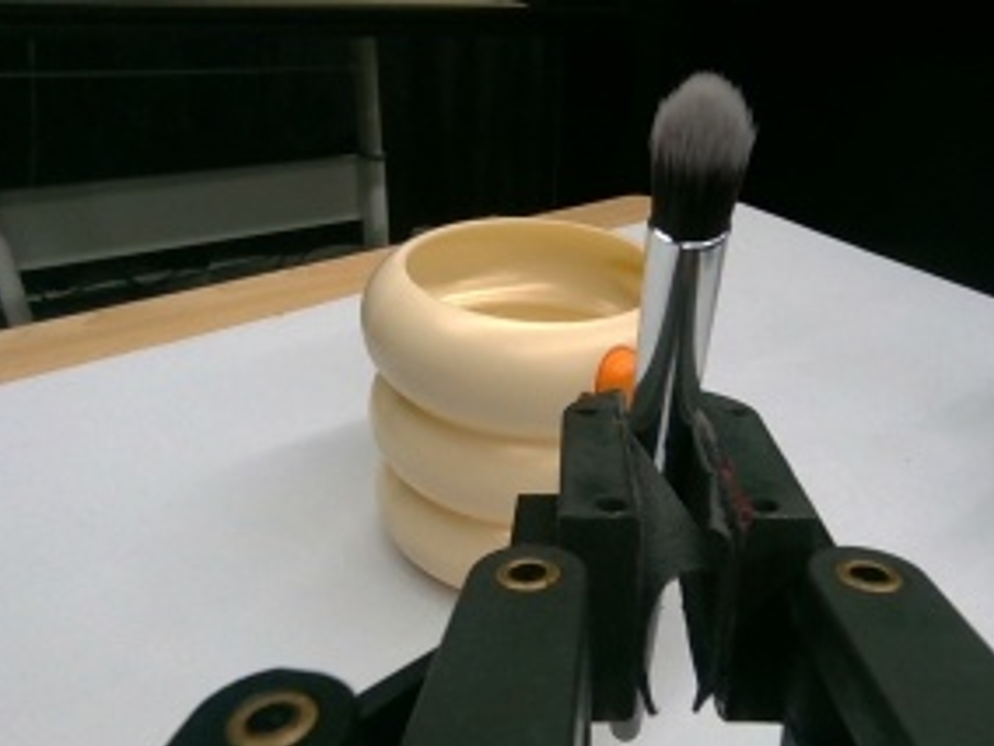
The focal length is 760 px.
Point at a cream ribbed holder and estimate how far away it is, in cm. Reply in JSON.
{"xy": [502, 295], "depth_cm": 27.1}
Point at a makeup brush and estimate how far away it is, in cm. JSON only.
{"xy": [705, 131], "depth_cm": 7.7}
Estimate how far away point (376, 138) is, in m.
1.66
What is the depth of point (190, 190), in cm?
151.9
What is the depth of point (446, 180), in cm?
230.0
